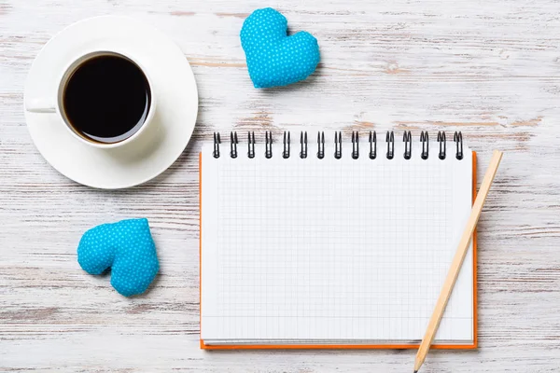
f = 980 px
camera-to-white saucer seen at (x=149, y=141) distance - 75 cm.
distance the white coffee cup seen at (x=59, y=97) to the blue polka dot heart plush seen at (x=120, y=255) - 13 cm.
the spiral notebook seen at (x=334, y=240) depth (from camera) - 76 cm.
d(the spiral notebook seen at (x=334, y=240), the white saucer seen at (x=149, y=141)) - 16 cm.
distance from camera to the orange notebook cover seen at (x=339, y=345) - 77 cm.
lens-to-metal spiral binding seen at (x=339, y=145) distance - 76 cm.
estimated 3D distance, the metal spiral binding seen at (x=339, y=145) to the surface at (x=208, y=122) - 10 cm.
